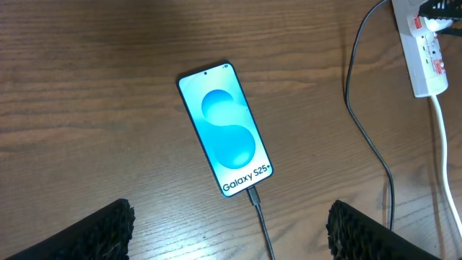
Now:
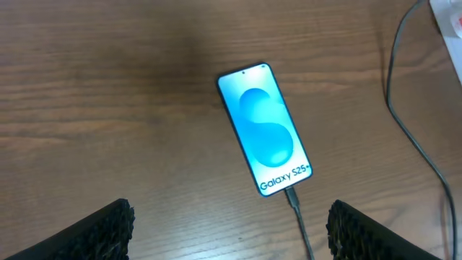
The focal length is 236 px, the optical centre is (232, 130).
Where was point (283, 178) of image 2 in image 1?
[245, 178]
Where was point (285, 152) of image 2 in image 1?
[247, 153]
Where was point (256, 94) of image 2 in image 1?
[219, 95]
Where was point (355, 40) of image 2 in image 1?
[319, 37]
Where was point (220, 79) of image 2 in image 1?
[181, 80]
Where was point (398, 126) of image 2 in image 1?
[353, 122]
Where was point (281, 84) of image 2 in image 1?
[244, 83]
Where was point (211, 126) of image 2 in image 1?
[172, 130]
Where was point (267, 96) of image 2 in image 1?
[230, 97]
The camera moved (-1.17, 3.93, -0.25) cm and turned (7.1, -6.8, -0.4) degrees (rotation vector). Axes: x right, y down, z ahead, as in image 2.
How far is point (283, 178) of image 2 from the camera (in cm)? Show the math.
Match in image 1: (245, 178)
Lens distortion: small
With the camera's turn undone = (245, 178) rotated by (-7.1, 6.8, 0.4) degrees = (274, 211)
Parallax in y = 211 - 178 = 33 px
Pixels from centre = 211 - 130 = 81 px
Depth = (focal length · move down - pixels from centre · move ahead) / parallax = (236 · 3.93 - 81 · (-0.25)) / 33 = (927.48 - (-20.25)) / 33 = 947.73 / 33 = 28.7 cm
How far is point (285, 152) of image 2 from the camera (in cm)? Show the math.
Match in image 1: (247, 153)
Lens distortion: small
With the camera's turn undone = (247, 153) rotated by (-7.1, 6.8, 0.4) degrees = (276, 184)
Parallax in y = 184 - 152 = 32 px
Pixels from centre = 184 - 130 = 54 px
Depth = (focal length · move down - pixels from centre · move ahead) / parallax = (236 · 3.93 - 54 · (-0.25)) / 32 = (927.48 - (-13.5)) / 32 = 940.98 / 32 = 29.4 cm
